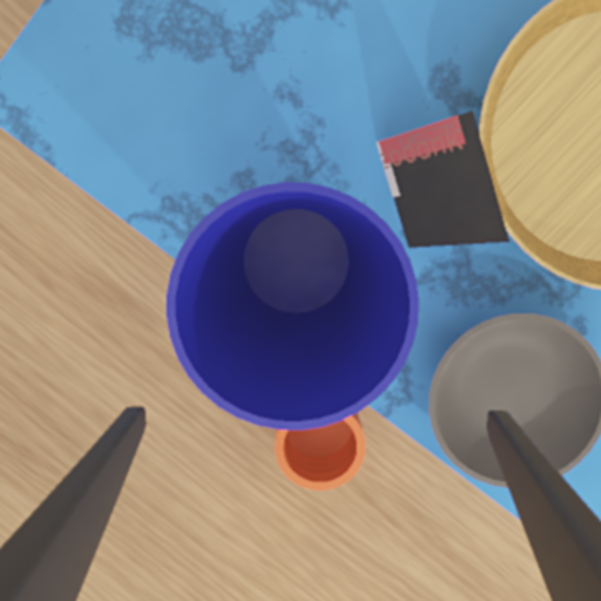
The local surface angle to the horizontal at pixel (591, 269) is 59°.
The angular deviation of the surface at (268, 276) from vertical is 90°.
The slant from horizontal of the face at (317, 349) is 83°.
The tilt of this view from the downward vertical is 12°.
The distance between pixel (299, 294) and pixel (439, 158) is 3.8 inches.
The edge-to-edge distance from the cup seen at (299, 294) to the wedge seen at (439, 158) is 1.0 inches.
